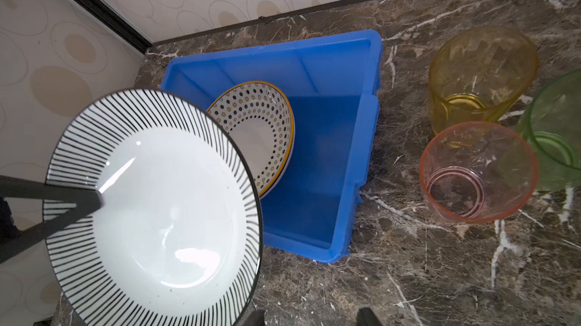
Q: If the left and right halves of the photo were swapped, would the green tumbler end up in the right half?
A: no
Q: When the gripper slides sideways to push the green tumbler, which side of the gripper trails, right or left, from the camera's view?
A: left
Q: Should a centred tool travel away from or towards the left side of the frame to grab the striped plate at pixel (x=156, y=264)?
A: towards
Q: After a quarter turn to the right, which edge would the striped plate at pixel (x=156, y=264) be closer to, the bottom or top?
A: top
